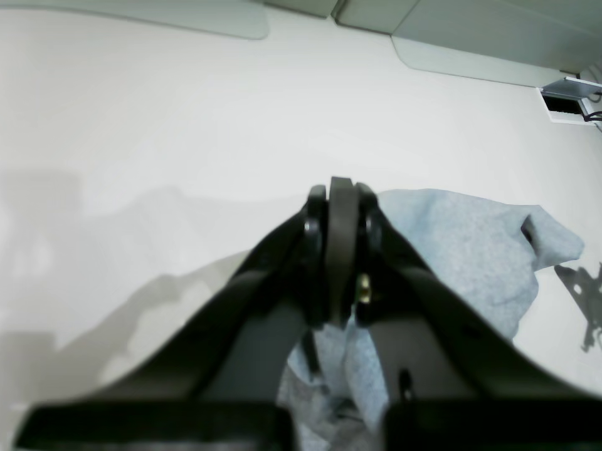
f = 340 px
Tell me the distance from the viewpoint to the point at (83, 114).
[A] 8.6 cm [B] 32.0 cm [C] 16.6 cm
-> B
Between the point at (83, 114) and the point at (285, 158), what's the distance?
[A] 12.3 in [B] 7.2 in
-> B
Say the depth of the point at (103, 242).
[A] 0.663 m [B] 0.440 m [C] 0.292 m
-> C
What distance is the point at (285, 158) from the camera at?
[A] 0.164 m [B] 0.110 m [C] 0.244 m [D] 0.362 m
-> D
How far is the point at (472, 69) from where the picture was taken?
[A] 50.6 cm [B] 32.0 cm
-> A
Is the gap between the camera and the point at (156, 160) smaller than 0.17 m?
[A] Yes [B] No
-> B
